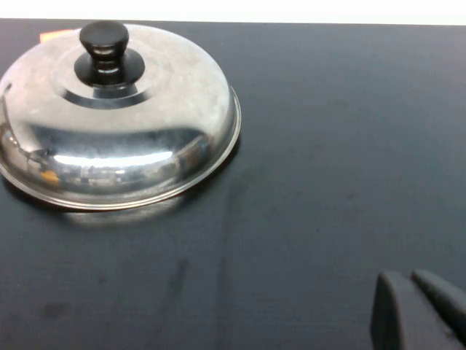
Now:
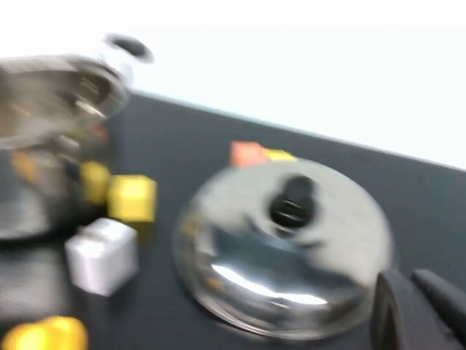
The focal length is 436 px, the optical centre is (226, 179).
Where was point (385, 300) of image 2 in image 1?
on the gripper
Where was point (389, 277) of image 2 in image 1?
on the gripper
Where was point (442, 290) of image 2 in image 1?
on the gripper
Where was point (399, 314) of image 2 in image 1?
on the gripper
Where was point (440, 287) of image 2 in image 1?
on the gripper
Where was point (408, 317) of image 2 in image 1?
on the gripper
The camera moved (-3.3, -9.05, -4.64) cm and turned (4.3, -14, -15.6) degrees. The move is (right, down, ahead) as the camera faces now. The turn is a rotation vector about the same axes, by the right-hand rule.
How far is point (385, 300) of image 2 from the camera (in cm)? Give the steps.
Match in image 1: it moves with the camera, so can't triangulate
Estimated depth ≈ 10.3 cm
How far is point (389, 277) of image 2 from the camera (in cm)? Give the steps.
Match in image 1: it moves with the camera, so can't triangulate
Estimated depth ≈ 10.8 cm
